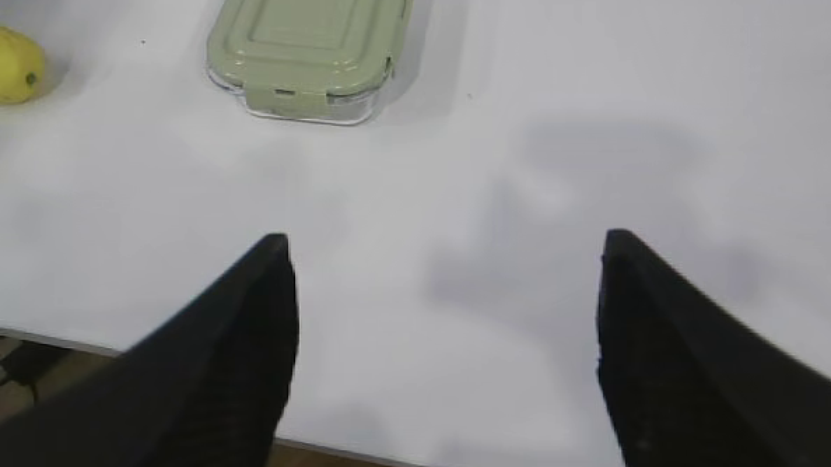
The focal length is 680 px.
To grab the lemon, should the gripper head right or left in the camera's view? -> left
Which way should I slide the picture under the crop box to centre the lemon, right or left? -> right
